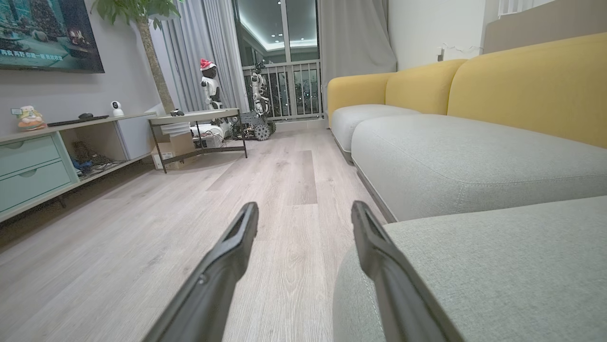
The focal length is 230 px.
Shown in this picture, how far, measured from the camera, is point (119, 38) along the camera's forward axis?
226.9 centimetres

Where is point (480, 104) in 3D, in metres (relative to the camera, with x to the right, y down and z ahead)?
(0.934, -0.354, 1.226)

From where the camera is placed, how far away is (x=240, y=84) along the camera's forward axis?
11.589ft

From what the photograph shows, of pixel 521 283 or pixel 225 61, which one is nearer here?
pixel 521 283

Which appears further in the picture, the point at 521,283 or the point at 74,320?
the point at 74,320

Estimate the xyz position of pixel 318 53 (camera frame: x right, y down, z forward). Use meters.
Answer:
(0.248, -1.833, 3.667)

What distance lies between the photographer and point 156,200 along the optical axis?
1.49 m

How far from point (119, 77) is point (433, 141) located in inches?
109.23

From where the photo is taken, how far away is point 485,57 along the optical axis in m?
1.24

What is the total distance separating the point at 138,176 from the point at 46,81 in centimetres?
91.0

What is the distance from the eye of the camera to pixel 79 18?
178.4cm

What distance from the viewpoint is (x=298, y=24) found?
3605 mm

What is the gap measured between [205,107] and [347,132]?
2.50m

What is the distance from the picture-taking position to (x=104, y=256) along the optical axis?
963 millimetres

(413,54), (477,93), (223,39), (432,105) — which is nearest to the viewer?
(477,93)

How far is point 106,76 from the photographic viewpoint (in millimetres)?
2103

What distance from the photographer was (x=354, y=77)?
267.0 cm

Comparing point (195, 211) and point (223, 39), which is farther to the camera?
point (223, 39)

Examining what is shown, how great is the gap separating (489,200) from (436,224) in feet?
0.85

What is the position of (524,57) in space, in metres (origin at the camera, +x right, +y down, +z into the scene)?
(0.938, -0.481, 0.960)

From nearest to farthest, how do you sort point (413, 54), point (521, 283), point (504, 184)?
1. point (521, 283)
2. point (504, 184)
3. point (413, 54)

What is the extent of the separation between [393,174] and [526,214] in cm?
49.3

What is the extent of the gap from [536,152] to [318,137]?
7.712 feet
